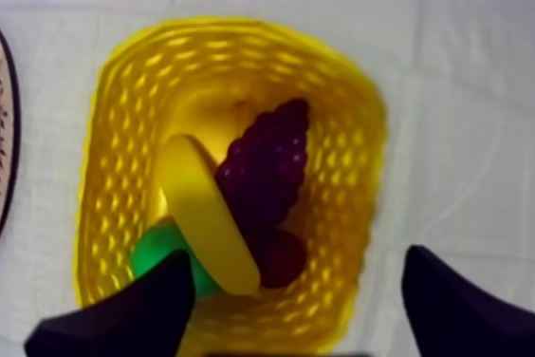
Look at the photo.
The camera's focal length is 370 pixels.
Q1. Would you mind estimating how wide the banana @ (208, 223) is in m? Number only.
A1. 0.035

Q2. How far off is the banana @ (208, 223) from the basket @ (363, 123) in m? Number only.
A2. 0.121

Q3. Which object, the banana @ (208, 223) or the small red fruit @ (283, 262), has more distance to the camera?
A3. small red fruit

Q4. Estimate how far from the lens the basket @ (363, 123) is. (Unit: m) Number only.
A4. 0.241

